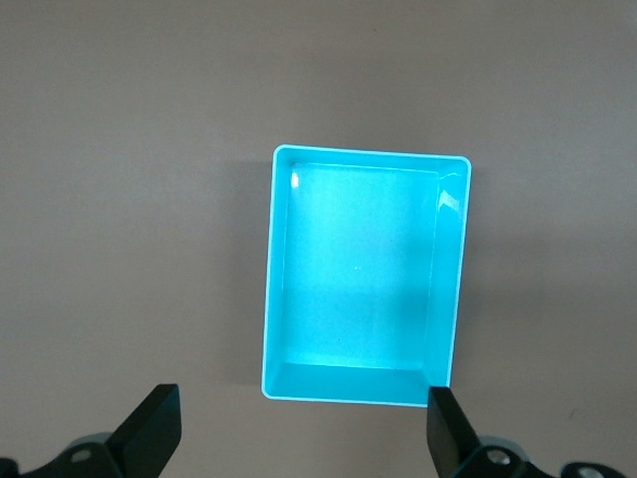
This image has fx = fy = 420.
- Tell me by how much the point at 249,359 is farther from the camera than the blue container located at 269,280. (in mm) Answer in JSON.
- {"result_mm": 103}
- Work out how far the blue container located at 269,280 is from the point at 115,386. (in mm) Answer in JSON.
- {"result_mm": 321}
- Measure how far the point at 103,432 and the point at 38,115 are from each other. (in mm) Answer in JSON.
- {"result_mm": 482}
